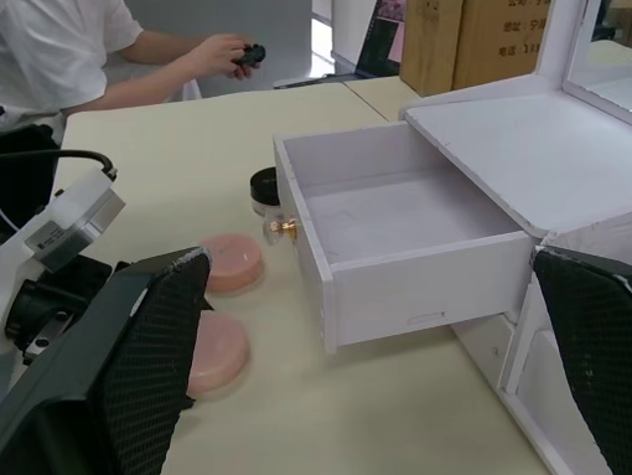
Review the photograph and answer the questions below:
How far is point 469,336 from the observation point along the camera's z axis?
0.295 meters

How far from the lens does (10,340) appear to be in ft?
0.847

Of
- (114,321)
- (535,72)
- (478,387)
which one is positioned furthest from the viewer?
(535,72)

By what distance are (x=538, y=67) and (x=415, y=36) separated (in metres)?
0.366

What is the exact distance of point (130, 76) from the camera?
1.020 metres

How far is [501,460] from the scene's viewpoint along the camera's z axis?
25.2cm

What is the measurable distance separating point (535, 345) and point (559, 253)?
0.168 m

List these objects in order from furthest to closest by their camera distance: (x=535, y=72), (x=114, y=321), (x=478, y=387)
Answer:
(x=535, y=72)
(x=478, y=387)
(x=114, y=321)

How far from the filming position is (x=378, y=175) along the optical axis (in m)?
0.338

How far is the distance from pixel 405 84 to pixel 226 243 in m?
0.473

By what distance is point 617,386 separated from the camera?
0.075 meters

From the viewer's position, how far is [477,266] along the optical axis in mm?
223

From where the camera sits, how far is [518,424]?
0.262 m

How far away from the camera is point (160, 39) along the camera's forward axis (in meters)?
1.027

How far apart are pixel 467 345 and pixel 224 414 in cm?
14.9

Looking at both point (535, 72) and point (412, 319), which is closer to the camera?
point (412, 319)

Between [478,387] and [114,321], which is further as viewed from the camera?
[478,387]

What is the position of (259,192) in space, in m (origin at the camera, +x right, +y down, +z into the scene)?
(-0.048, -0.039, 0.427)

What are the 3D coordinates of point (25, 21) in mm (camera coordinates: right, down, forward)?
(-480, -357, 800)

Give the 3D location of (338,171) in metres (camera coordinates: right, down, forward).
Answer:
(0.016, -0.045, 0.332)

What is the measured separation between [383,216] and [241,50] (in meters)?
0.654

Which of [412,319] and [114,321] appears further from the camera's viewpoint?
[412,319]
